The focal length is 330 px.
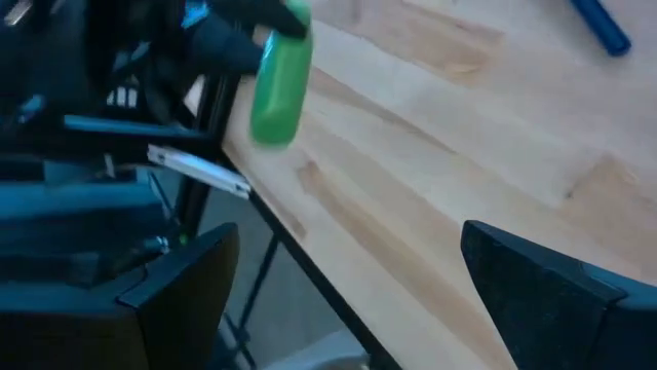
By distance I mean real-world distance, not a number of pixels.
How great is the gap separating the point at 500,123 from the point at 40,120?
472mm

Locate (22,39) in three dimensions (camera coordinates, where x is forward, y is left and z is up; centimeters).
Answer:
(15.4, 14.1, 6.7)

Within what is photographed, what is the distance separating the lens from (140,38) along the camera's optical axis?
0.666 feet

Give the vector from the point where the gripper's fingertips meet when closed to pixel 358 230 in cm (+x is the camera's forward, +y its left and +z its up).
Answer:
(22.2, -2.1, -2.7)

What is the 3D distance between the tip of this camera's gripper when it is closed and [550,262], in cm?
5.2

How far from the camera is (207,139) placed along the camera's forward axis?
51.9 cm

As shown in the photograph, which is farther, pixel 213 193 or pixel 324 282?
pixel 213 193

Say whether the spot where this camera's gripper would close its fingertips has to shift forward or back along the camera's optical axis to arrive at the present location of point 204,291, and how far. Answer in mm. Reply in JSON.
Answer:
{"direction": "back", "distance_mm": 27}

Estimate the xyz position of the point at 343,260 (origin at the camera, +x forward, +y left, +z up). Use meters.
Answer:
(0.347, -0.017, -0.079)

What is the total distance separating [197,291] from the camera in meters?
0.079

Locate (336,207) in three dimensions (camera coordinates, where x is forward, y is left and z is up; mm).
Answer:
(353, -10, -24)

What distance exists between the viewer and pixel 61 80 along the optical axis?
0.592ft

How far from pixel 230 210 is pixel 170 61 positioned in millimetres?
334

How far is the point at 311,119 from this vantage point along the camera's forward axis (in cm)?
37.8

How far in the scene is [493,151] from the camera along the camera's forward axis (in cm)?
23.8

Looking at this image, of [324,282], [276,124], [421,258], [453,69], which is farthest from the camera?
[324,282]

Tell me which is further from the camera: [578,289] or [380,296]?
[380,296]

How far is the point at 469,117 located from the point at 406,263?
13.2 cm

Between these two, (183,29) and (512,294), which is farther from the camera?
(183,29)

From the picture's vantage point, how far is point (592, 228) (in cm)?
19.8

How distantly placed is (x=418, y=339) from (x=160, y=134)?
41.5 centimetres

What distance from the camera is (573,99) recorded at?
204mm

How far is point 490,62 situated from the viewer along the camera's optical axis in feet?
0.783

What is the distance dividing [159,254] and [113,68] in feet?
1.602

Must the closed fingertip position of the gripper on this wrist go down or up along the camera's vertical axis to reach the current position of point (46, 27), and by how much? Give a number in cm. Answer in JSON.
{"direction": "up", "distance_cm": 9.1}

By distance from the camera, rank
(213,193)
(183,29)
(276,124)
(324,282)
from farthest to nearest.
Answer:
(213,193) > (324,282) > (183,29) > (276,124)

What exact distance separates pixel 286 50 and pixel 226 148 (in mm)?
372
